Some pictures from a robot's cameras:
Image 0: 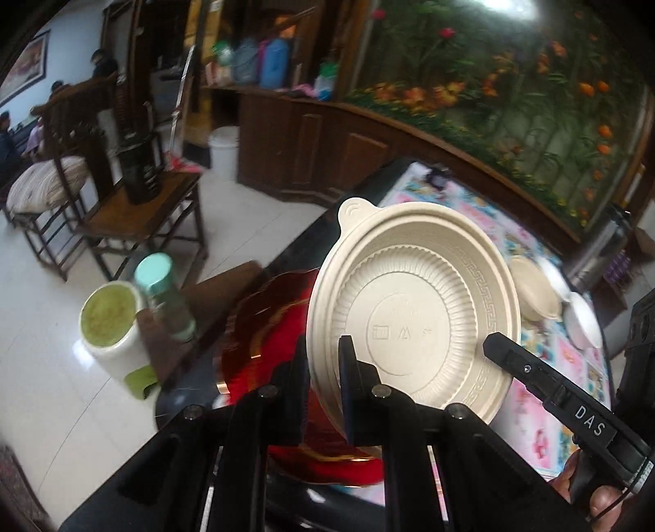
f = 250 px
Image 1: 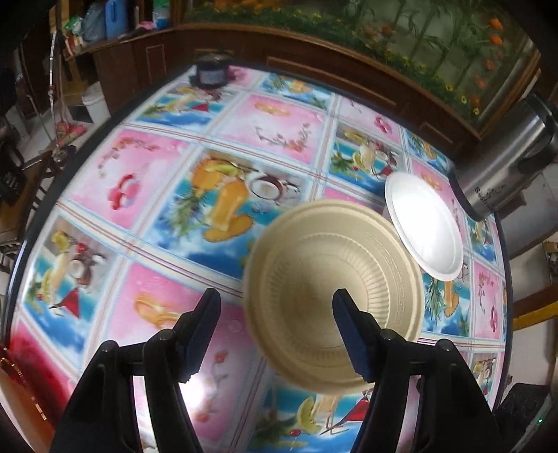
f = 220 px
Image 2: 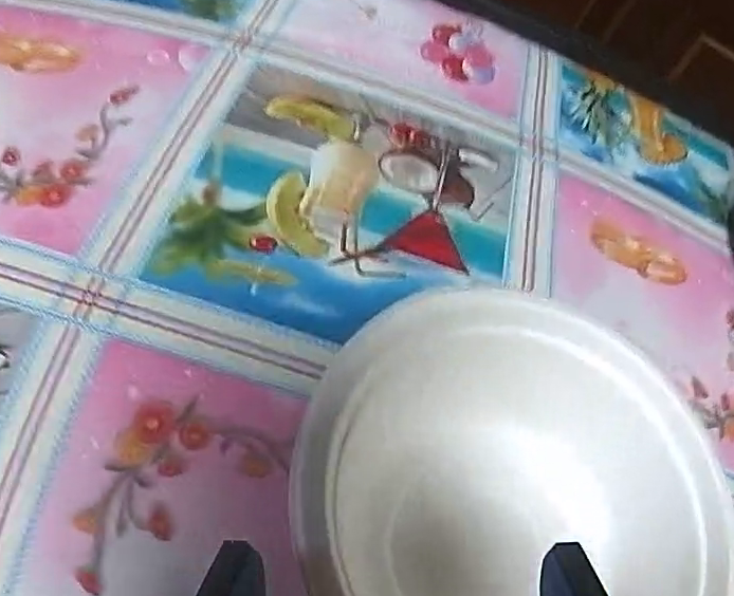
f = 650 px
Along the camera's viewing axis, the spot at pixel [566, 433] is 18cm out.
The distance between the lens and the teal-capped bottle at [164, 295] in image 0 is 35cm.
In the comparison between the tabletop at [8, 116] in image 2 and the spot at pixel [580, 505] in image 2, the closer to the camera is the spot at pixel [580, 505] in image 2.
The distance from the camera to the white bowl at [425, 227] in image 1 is 22cm.
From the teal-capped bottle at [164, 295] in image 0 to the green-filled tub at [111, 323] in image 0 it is 42cm.
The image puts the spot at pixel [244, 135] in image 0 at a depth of 142cm.
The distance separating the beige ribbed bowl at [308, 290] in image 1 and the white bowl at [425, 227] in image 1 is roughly 18cm.
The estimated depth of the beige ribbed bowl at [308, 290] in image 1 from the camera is 18cm.
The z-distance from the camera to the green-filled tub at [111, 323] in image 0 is 53cm.
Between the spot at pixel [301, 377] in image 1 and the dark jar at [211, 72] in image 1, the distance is 39cm.
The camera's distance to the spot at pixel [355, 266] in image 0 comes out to 14cm.
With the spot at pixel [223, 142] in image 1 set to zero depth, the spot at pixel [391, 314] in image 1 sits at -7cm.
